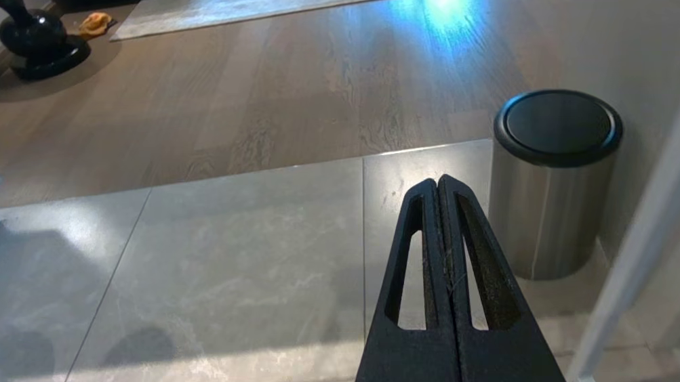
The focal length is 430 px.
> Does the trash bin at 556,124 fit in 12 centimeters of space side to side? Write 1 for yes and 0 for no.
0
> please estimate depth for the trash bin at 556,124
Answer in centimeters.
It's about 69.6 centimeters away.
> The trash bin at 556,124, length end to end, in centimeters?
It's about 34.5 centimeters long.
